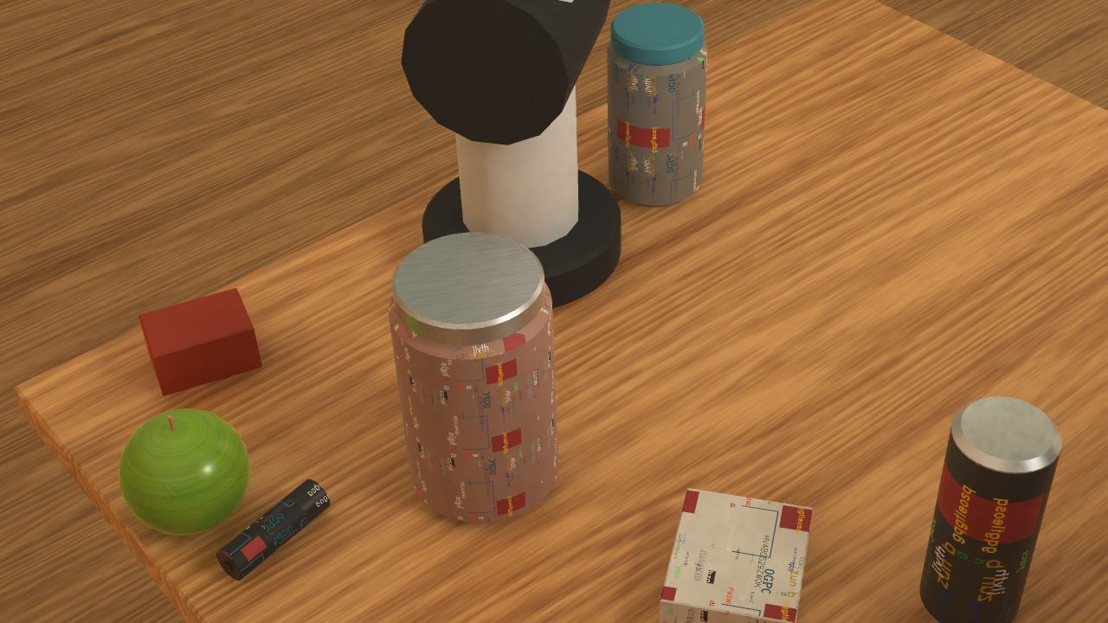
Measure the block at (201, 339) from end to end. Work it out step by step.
Actual size ≈ 6.6 cm
Endpoints: (150, 355), (252, 325)
Size in pixels = √((252 - 150)² + (355 - 325)²) = 106 px
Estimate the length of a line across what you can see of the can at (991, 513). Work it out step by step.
Actual size ≈ 5.1 cm
Endpoints: (936, 502), (1041, 523)
Size in pixels = √((1041 - 936)² + (523 - 502)²) = 107 px
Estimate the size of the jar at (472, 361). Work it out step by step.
Actual size ≈ 16.9 cm
Endpoints: (467, 232), (479, 522)
Size in pixels = √((479 - 467)² + (522 - 232)²) = 290 px
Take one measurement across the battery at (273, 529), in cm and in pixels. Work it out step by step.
Actual size ≈ 7.2 cm
Endpoints: (224, 569), (323, 490)
Size in pixels = √((323 - 224)² + (569 - 490)²) = 127 px
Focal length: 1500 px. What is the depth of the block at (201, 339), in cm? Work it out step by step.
Distance from the camera = focal length · actual size / size in pixels = 1500 · 6.6 / 106 = 93.4 cm
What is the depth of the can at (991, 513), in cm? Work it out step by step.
Distance from the camera = focal length · actual size / size in pixels = 1500 · 5.1 / 107 = 71.5 cm
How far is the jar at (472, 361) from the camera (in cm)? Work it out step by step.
Distance from the camera = focal length · actual size / size in pixels = 1500 · 16.9 / 290 = 87.4 cm
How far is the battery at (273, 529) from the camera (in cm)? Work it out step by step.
Distance from the camera = focal length · actual size / size in pixels = 1500 · 7.2 / 127 = 85.0 cm
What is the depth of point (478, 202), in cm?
100.9
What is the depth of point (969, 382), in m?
0.957
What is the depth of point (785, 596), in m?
0.796
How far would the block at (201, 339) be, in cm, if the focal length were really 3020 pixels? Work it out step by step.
Distance from the camera = focal length · actual size / size in pixels = 3020 · 6.6 / 106 = 188.0 cm
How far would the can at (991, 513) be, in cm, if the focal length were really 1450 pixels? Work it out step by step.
Distance from the camera = focal length · actual size / size in pixels = 1450 · 5.1 / 107 = 69.1 cm
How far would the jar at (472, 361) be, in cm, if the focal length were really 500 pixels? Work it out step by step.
Distance from the camera = focal length · actual size / size in pixels = 500 · 16.9 / 290 = 29.1 cm
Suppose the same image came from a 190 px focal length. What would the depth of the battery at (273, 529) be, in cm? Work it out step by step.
Distance from the camera = focal length · actual size / size in pixels = 190 · 7.2 / 127 = 10.8 cm
